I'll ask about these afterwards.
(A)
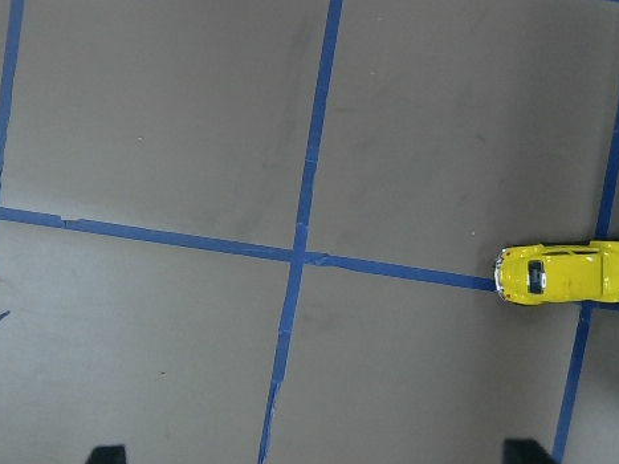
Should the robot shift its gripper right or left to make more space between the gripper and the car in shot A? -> left
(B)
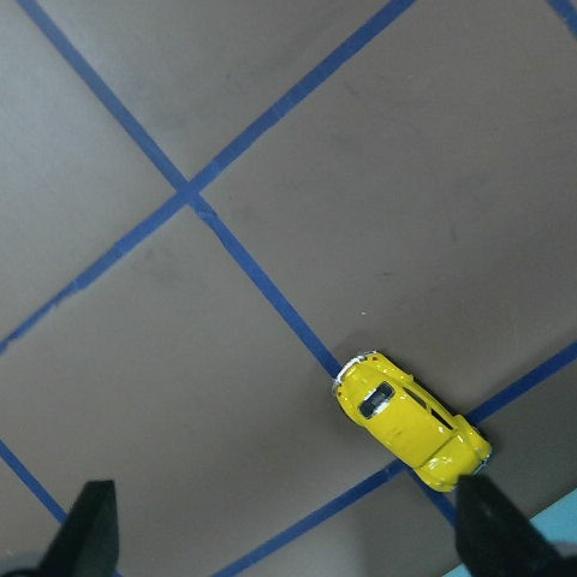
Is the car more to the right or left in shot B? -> right
